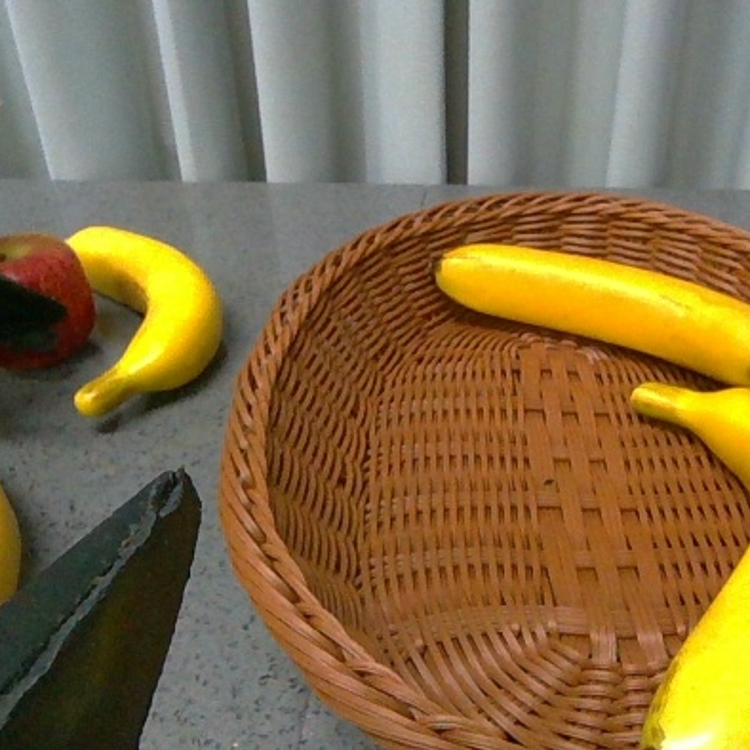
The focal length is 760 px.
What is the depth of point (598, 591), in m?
0.260
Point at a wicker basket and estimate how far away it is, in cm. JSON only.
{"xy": [484, 552], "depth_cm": 27.4}
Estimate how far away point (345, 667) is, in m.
0.171
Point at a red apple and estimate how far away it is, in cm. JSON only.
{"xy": [40, 261], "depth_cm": 37.7}
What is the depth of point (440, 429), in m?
0.334
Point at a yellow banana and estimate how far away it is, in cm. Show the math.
Pixel: (691, 324)
Edge pixels: (614, 342), (636, 269)
Size in the image = √((636 - 614)² + (342 - 269)²) = 76 px
Actual size ≈ 3.7 cm
Distance = focal length × actual size / size in the image = 760 × 3.7 / 76 = 37.0 cm
